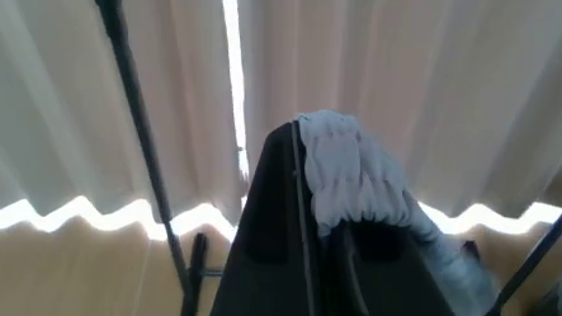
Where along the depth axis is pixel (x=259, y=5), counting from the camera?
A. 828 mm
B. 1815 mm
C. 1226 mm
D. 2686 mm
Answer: A
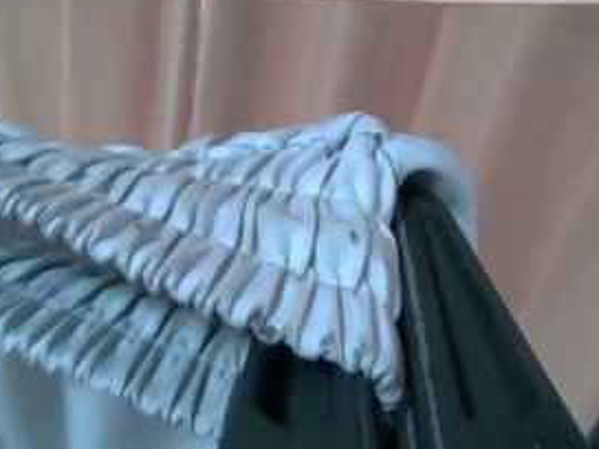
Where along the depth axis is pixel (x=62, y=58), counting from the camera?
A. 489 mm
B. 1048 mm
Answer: B
